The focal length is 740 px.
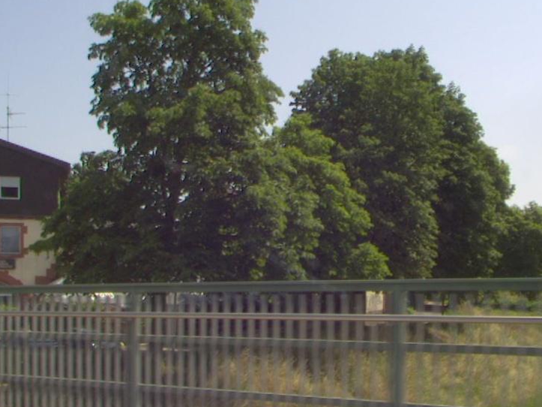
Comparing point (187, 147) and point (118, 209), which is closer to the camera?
point (187, 147)

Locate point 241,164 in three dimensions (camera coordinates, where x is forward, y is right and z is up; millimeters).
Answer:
(23546, -950, 1169)

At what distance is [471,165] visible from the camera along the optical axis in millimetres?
45920

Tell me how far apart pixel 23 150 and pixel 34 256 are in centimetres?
628

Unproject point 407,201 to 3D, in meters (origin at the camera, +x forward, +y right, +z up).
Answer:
(40.71, 7.45, 0.07)

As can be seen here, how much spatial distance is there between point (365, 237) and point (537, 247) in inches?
1776

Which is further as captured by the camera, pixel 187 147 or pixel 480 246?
pixel 480 246

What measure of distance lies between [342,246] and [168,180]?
38.1 feet

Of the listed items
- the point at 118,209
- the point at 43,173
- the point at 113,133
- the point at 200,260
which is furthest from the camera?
the point at 43,173

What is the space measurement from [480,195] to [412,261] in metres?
8.21

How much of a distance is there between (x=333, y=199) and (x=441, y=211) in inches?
632

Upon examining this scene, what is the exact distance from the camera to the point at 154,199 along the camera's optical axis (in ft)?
84.5

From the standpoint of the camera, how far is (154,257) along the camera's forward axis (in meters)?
22.9

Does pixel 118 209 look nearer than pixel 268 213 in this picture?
No

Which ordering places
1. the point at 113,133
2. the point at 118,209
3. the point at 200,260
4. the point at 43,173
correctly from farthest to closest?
the point at 43,173 → the point at 113,133 → the point at 118,209 → the point at 200,260

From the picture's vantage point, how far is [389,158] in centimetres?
4125

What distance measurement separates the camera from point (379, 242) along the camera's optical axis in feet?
132

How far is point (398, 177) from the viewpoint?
38.6 metres

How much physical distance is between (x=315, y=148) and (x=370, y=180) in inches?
242

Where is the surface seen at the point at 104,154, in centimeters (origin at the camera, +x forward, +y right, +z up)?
(2959, -665, 186)

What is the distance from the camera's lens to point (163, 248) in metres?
23.7

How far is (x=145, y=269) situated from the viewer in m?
22.7

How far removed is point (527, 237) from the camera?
255 ft
